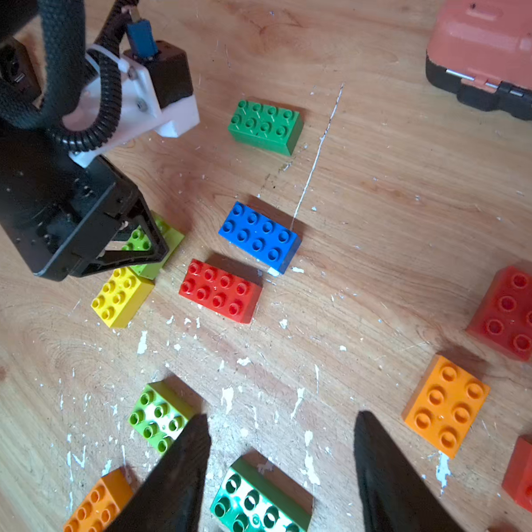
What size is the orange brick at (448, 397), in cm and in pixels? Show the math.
True size ≈ 4.8 cm
Opposite edges: (425, 440), (464, 369)
Size in pixels = √((464 − 425)² + (440 − 369)²) = 81 px
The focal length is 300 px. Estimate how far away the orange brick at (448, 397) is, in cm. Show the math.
Distance = focal length × true size ÷ size in pixels = 300 × 4.8 ÷ 81 = 17.8 cm
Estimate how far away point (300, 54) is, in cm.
30.4
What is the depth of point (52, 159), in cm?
16.6
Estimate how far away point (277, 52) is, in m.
0.312
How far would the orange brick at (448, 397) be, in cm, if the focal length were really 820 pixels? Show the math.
Distance = focal length × true size ÷ size in pixels = 820 × 4.8 ÷ 81 = 48.6 cm
